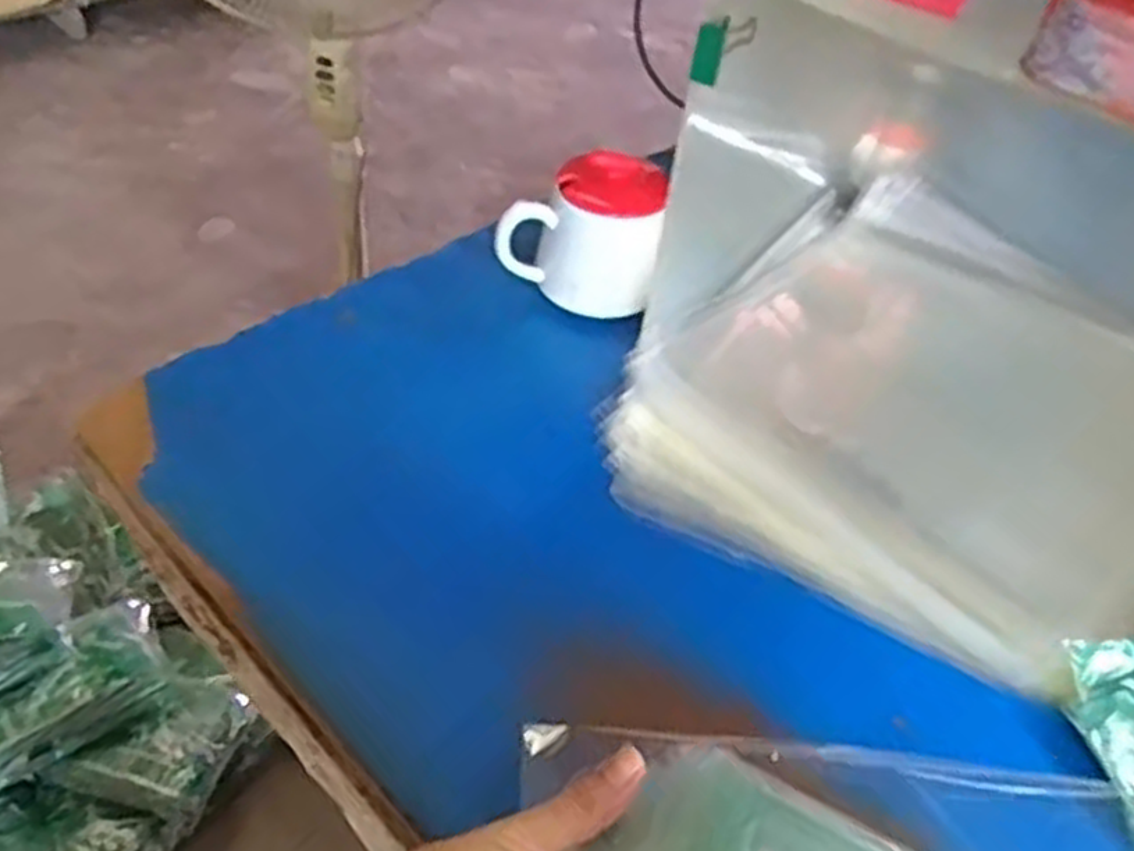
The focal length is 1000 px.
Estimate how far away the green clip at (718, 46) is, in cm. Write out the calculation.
Endpoints: (751, 17), (696, 83)
Real size ~ 4.8 cm
Apparent size = sqrt((751 - 696)**2 + (83 - 17)**2) = 86 px
Depth = focal length * real size / apparent size = 1000 * 4.8 / 86 = 55.8 cm
